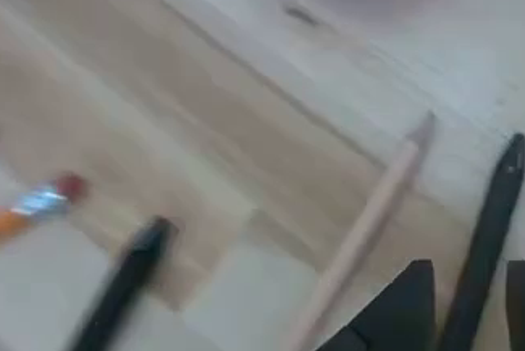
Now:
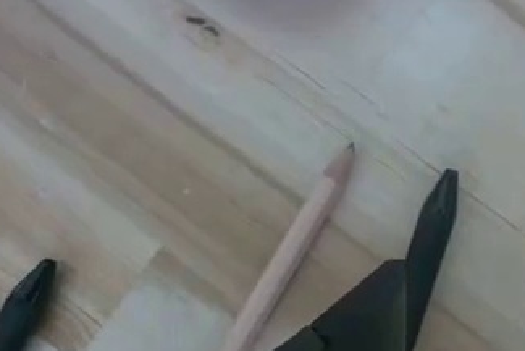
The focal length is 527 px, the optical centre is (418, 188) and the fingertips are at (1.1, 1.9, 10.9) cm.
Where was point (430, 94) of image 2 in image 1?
[499, 72]
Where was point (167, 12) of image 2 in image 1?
[270, 5]
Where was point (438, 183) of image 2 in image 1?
[509, 147]
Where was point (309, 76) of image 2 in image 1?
[392, 58]
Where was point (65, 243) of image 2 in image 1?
[173, 203]
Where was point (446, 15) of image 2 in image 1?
[513, 5]
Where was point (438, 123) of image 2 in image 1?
[507, 97]
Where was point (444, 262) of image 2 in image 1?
[514, 218]
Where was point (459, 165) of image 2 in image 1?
out of view
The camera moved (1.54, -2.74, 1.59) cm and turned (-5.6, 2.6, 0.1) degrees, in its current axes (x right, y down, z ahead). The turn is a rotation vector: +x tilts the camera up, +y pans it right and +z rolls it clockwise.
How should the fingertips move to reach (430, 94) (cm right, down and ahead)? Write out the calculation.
Match in image 1: (499, 72)
Lens distortion: small
Corrected for the turn = (499, 72) rotated by (5.6, -2.6, -0.1) degrees = (476, 17)
Parallax in y = 17 - 94 = -77 px
Pixels from centre = 17 - 188 = -171 px
Depth = (focal length · move down - pixels from centre · move ahead) / parallax = (527 · (-2.74) - (-171) · 1.59) / (-77) = (-1443.98 - (-271.89)) / (-77) = -1172.09 / (-77) = 15.2 cm
Right of the camera = (x - centre x) · depth / focal length = (430 - 418) · 15.2 / 527 = 0.3 cm
Down from the camera = (y - centre y) · depth / focal length = (94 - 188) · 15.2 / 527 = -2.7 cm
From the fingertips = (right, down, depth) - fingertips = (0.3, -2.7, 15.2) - (1.1, 1.9, 10.9) = (-0.8, -4.6, 4.3) cm
Would the fingertips close on that exact spot? no
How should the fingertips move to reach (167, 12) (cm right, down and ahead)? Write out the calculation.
Match in image 1: (270, 5)
Lens distortion: small
Corrected for the turn = (270, 5) rotated by (5.6, -2.6, -0.1) degrees = (237, -58)
Parallax in x = 237 - 167 = 70 px
Pixels from centre = 237 - 418 = -181 px
Depth = (focal length · move right - pixels from centre · move ahead) / parallax = (527 · 1.54 - (-181) · 1.59) / 70 = (811.58 - (-287.79)) / 70 = 1099.37 / 70 = 15.7 cm
Right of the camera = (x - centre x) · depth / focal length = (167 - 418) · 15.7 / 527 = -7.5 cm
Down from the camera = (y - centre y) · depth / focal length = (12 - 188) · 15.7 / 527 = -5.2 cm
From the fingertips = (right, down, depth) - fingertips = (-7.5, -5.2, 15.7) - (1.1, 1.9, 10.9) = (-8.6, -7.1, 4.8) cm
Would the fingertips close on that exact spot? no
